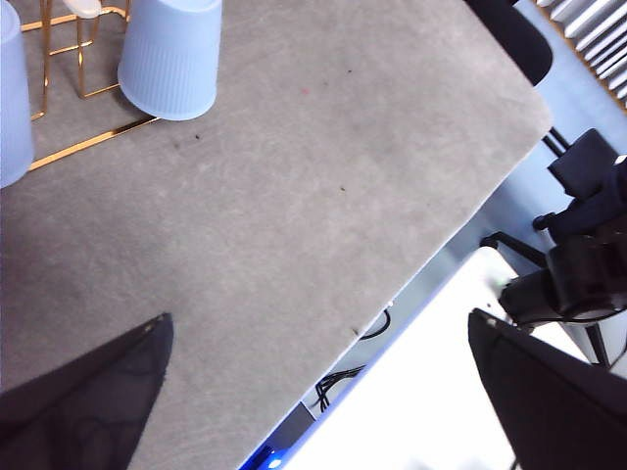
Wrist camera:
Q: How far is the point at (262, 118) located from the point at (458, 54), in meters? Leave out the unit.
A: 0.415
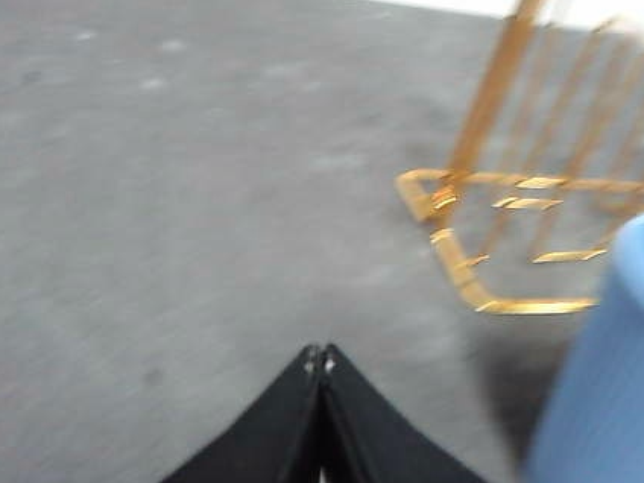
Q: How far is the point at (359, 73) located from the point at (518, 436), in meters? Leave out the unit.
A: 0.331
